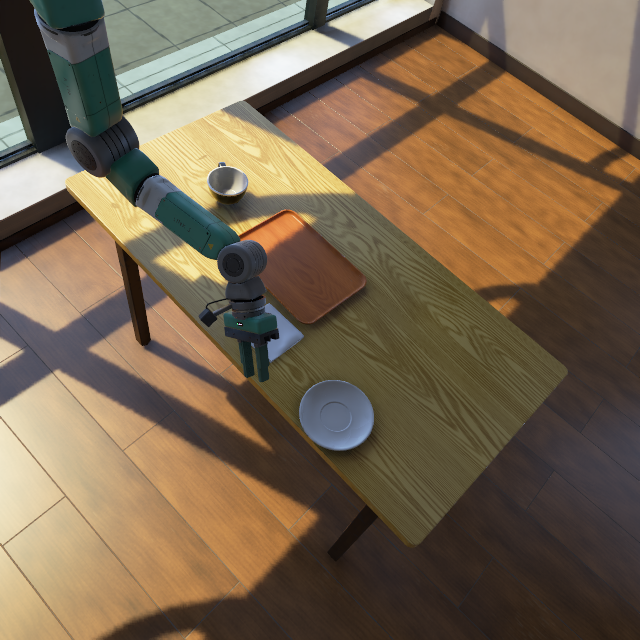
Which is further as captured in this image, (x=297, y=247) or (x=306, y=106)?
(x=306, y=106)

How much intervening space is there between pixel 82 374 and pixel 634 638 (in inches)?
78.10

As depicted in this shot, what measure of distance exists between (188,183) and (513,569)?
155.3cm

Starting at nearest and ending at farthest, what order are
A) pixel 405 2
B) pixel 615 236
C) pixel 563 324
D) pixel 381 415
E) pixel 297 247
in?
pixel 381 415 → pixel 297 247 → pixel 563 324 → pixel 615 236 → pixel 405 2

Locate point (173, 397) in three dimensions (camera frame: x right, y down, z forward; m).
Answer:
(-0.507, 0.268, 1.984)

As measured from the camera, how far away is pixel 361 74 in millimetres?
3187

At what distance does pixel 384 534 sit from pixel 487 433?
0.75m

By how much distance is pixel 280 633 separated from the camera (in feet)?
5.40

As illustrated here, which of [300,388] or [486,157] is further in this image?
[486,157]

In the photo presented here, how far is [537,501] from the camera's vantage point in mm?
1986

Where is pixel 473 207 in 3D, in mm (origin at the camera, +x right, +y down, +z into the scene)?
(735, -539, 2743)

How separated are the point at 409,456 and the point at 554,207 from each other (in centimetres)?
208.2

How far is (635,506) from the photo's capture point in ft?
6.67

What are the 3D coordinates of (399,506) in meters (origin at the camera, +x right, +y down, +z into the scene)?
(0.158, 0.370, 1.137)

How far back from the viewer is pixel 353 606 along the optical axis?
1714 mm

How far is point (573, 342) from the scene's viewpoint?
94.15 inches

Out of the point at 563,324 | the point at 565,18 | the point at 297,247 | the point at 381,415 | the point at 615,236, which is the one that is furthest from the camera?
the point at 565,18

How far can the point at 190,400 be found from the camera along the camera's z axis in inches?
78.25

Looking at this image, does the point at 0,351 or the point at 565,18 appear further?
the point at 565,18

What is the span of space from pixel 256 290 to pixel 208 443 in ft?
3.28

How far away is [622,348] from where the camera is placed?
2.42m

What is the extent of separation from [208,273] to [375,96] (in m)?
2.12

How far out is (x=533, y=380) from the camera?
1350 mm
